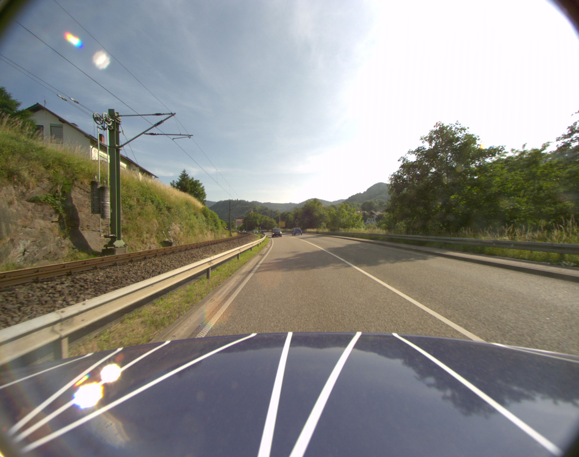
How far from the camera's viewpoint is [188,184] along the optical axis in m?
46.3

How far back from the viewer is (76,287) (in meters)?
4.21

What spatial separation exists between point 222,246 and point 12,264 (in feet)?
27.8

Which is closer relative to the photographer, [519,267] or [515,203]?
[519,267]

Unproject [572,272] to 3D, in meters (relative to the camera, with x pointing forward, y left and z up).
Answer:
(5.58, -7.74, -1.15)

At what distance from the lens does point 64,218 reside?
9327 millimetres

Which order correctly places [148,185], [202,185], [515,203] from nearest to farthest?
[515,203] → [148,185] → [202,185]

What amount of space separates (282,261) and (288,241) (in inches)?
615

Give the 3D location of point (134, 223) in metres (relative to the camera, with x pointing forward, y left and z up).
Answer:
(13.39, 10.28, 0.45)

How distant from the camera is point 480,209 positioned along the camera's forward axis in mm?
12926

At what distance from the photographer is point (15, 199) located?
764 centimetres

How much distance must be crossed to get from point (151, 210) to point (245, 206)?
1179 inches

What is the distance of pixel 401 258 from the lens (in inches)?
358

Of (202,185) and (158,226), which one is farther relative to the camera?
(202,185)

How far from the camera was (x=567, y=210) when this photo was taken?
17.9 metres

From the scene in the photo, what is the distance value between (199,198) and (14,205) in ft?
144

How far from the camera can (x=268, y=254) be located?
553 inches

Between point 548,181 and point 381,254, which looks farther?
point 548,181

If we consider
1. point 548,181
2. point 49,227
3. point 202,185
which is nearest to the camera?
point 49,227

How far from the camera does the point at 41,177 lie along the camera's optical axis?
8.52 m

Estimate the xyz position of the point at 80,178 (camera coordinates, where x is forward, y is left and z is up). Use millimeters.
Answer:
(10557, 10881, 2718)

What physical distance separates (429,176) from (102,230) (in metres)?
20.4

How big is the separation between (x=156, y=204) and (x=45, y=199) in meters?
8.38
